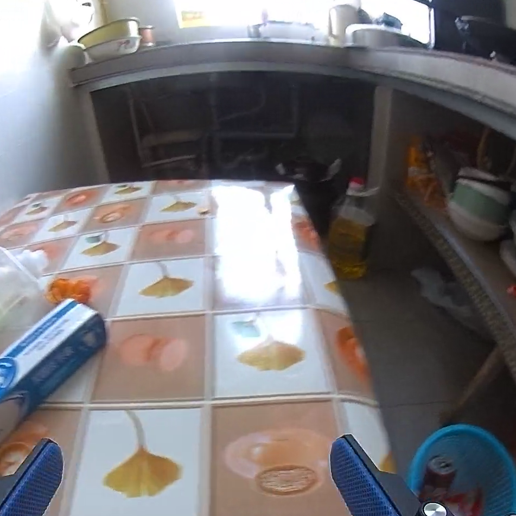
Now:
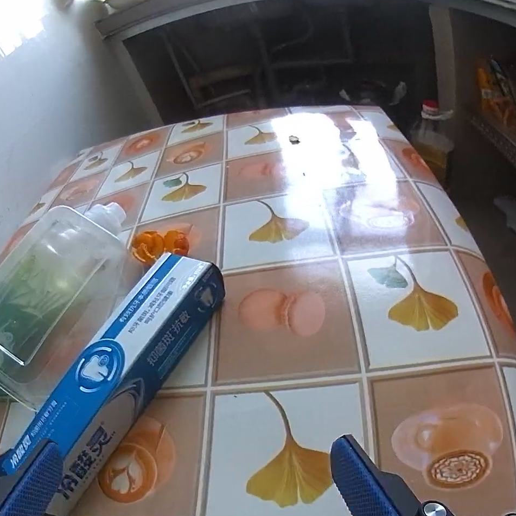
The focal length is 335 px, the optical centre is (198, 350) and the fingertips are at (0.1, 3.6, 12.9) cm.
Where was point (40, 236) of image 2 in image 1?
out of view
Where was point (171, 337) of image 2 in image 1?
[55, 365]
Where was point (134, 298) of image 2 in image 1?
[35, 330]
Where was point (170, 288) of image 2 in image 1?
[62, 327]
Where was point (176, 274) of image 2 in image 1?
[70, 317]
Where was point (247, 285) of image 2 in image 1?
[129, 330]
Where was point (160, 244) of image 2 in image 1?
[70, 291]
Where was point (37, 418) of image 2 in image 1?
out of view
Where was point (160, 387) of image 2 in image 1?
[45, 401]
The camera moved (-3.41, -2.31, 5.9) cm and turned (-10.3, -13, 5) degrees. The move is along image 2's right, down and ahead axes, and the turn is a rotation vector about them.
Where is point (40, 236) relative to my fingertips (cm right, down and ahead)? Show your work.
Match in image 1: out of view, so can't triangulate
Depth ≈ 23.9 cm
Right of the camera ≈ -12.8 cm
Down from the camera ≈ -9.2 cm
From the fingertips = (right, down, depth) - fingertips = (-12.8, -9.2, 23.9) - (0.1, 3.6, 12.9) = (-12.9, -12.8, 11.0) cm
Between the fingers? no
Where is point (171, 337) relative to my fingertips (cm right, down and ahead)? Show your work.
Match in image 1: (55, 365)
Lens distortion: too large to triangulate
Depth ≈ 21.7 cm
Right of the camera = (x - centre x) · depth / focal length = (171 - 198) · 21.7 / 335 = -1.7 cm
Down from the camera = (y - centre y) · depth / focal length = (337 - 350) · 21.7 / 335 = -0.8 cm
From the fingertips = (right, down, depth) - fingertips = (-1.7, -0.8, 21.7) - (0.1, 3.6, 12.9) = (-1.8, -4.4, 8.8) cm
Between the fingers? no
